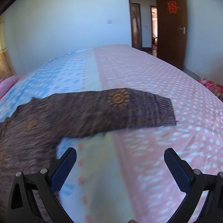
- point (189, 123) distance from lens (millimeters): 177
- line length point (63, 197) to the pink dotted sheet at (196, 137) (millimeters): 261
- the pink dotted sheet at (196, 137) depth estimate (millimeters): 150
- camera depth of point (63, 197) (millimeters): 111
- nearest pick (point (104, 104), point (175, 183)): point (175, 183)
